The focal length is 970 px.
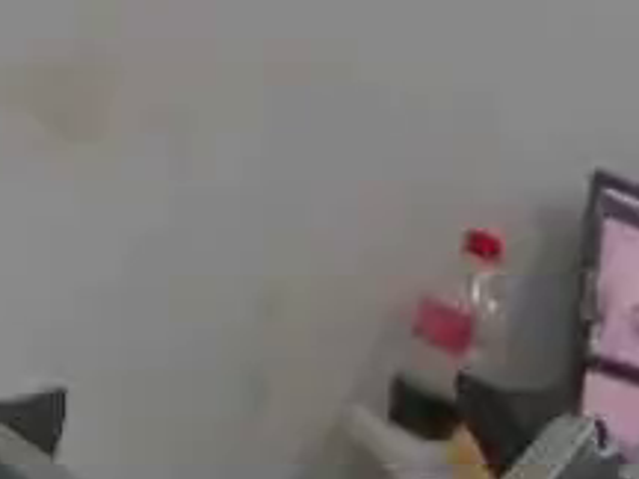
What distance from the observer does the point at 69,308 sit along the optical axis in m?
0.710

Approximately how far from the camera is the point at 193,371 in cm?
75.4

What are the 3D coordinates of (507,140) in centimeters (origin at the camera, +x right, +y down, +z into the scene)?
(15.2, -8.3, 81.1)

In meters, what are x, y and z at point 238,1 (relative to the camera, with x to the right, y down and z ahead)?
(-0.062, -0.177, 0.707)

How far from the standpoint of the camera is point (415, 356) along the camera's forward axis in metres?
0.781

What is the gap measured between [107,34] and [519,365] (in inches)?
17.55

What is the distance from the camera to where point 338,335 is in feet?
2.594

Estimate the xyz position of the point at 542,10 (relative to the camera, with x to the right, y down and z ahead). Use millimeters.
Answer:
(181, -188, 801)

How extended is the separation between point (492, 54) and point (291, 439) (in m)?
0.351

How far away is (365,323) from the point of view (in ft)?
2.619

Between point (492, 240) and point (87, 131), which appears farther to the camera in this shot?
point (492, 240)

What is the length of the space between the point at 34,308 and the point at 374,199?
27.8 cm

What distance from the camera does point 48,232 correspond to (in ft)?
2.273

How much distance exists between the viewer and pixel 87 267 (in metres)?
0.709

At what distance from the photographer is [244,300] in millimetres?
758

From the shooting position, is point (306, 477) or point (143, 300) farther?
point (306, 477)

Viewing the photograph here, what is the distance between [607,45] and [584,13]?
0.119 ft

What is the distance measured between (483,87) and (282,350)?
26.7cm

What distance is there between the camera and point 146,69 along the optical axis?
0.693 metres

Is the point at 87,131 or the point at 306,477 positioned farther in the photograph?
the point at 306,477

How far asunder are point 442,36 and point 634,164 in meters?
0.215
